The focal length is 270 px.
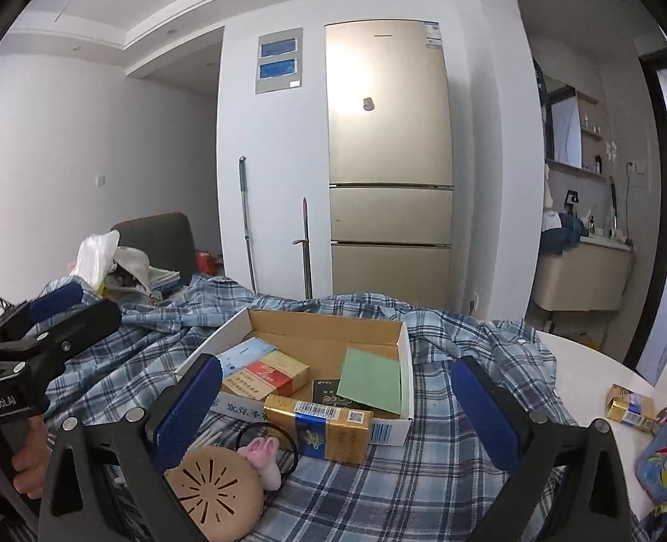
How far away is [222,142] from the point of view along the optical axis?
166.3 centimetres

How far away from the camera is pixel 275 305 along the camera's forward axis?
0.51m

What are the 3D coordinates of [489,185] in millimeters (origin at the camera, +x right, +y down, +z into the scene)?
(802, -444, 1198)

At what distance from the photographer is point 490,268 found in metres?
1.21

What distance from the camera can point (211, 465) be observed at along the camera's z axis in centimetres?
14.6

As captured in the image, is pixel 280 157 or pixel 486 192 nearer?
pixel 486 192

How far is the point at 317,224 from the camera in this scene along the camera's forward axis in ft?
5.58

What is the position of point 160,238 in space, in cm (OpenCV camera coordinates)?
(-63.6, -12.4, 85.9)

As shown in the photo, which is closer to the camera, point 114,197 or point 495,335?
point 495,335

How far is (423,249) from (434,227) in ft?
0.35

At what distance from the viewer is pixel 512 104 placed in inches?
35.01

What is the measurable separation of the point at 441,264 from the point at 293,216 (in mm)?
992

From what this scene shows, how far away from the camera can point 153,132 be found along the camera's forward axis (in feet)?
7.28

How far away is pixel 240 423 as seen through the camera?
0.23 metres

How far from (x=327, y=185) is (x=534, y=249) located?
1.23 metres

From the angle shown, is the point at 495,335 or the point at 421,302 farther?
the point at 421,302

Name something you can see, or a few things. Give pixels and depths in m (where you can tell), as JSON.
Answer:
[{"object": "small gold pack", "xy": [631, 407]}, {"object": "cardboard box", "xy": [327, 332], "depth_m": 0.389}, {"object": "round tan perforated disc", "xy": [215, 497], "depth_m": 0.126}, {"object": "pink plush charm", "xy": [264, 459], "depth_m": 0.167}, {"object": "bare white table", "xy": [593, 363]}, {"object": "black hair tie", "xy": [269, 430]}]

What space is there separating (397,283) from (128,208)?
2570 mm
